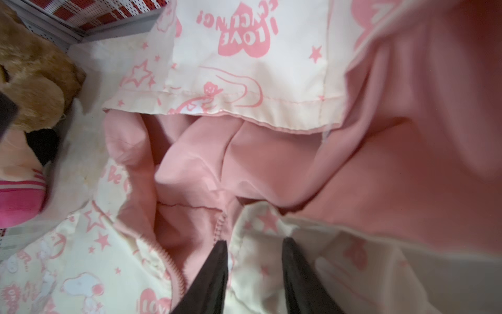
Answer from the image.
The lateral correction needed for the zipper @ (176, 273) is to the left.
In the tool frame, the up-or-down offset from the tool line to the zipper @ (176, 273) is 3.9 centimeters down.
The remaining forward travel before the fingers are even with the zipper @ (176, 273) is 1.4 centimeters.
